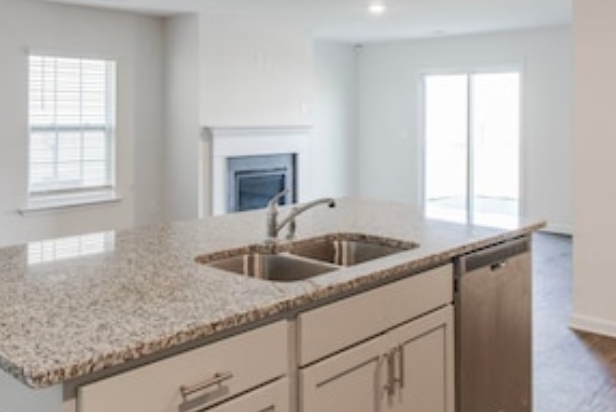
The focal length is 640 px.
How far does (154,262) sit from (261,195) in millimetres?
4990

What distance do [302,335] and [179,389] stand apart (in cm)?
43

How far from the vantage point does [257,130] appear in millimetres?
6935

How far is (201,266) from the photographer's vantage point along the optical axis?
2.17m

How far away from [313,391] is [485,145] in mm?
6778

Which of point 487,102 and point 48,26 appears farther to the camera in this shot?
point 487,102

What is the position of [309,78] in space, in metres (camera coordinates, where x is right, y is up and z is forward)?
(0.01, 1.52, 7.46)

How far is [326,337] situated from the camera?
76.8 inches

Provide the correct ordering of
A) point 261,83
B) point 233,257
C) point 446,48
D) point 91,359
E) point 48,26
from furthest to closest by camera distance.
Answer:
point 446,48, point 261,83, point 48,26, point 233,257, point 91,359

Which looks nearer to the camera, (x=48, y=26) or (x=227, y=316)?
(x=227, y=316)

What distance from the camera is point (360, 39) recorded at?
8.63 m

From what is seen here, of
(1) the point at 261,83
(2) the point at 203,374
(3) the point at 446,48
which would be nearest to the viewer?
(2) the point at 203,374

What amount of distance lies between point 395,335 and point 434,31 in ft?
20.3

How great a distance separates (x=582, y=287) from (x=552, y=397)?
1109 mm

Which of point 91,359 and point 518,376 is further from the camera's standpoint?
point 518,376

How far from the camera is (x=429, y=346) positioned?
2360 millimetres

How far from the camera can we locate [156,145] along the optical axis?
6914 millimetres

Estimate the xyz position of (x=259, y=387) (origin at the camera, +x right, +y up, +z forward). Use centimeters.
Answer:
(-13, -46, 176)

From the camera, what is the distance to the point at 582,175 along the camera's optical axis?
4069 millimetres

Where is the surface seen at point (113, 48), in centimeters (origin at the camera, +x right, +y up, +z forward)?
(-198, 161, 640)

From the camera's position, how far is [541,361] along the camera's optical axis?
147 inches

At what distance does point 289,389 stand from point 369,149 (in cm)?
767

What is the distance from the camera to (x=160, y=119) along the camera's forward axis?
690cm
